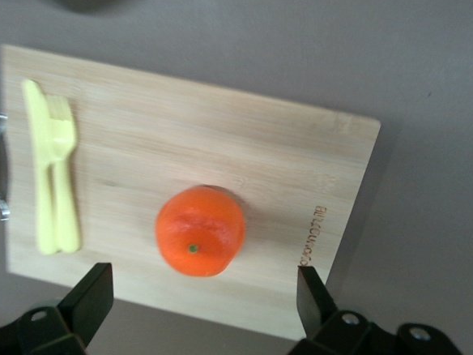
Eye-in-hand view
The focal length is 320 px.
pointing at the orange at (200,230): required horizontal and vertical move
Use cm.

Left 0.9 centimetres, up 0.4 centimetres

Work out how far the orange at (200,230) is from the camera's viewpoint. Use cm.

24.4 centimetres

